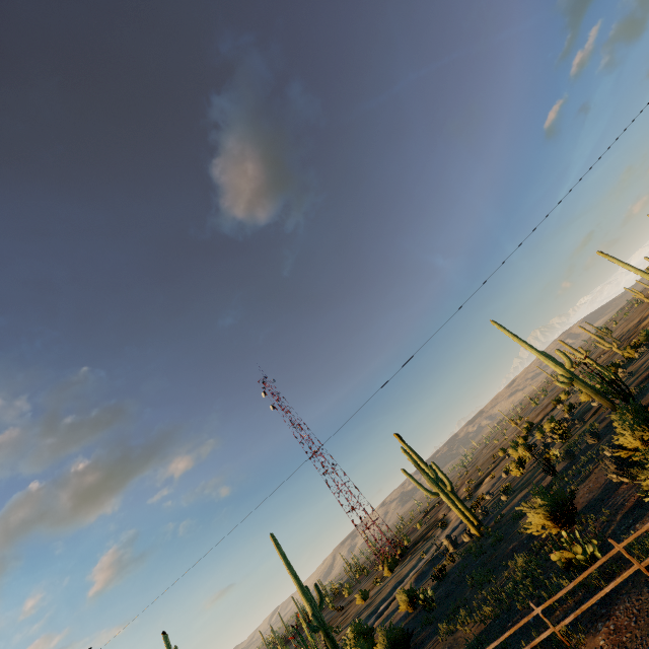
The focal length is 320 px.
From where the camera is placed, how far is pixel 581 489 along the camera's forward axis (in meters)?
16.6

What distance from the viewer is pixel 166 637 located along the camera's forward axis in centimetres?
2200

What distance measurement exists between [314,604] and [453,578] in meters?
9.36

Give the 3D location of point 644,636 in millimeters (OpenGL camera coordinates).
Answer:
(6127, -5972, -6215)

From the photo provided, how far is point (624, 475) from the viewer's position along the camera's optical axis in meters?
13.1

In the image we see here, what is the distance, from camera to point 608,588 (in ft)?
24.5

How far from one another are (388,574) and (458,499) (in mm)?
41094

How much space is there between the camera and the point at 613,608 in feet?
24.5

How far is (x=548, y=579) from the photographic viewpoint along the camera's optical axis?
449 inches

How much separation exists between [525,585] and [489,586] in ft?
10.4

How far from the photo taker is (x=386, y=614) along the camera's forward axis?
2822 centimetres

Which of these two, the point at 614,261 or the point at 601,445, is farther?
the point at 614,261

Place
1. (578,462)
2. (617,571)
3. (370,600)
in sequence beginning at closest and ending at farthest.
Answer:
(617,571)
(578,462)
(370,600)

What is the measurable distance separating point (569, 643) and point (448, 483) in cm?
2148

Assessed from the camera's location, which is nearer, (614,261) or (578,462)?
(578,462)

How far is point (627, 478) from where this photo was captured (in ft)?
43.4

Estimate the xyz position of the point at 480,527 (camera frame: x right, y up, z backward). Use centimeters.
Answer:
(1267, -1655, -2641)

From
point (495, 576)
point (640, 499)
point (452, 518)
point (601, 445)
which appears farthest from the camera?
point (452, 518)

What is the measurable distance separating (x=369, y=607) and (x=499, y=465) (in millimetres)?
42307

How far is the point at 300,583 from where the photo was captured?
22.5 meters

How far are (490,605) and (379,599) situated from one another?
35636 mm

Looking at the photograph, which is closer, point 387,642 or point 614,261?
point 387,642

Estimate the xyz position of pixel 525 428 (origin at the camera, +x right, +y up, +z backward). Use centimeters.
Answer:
(4935, -2548, -7956)
